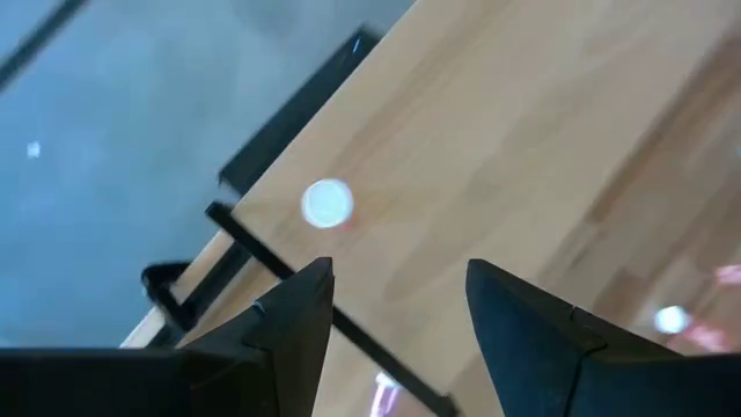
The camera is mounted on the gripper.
<question>From this vantage point, how far off is the white cap at pixel (x=328, y=196)? Use cm. Tell me briefly.</question>
<answer>Looks like 20.8 cm.</answer>
<question>Planning a pinch grasp: is the white cap at pixel (x=328, y=196) narrower than the 1.6 cm finger gap? (Y/N)</question>
<answer>N</answer>
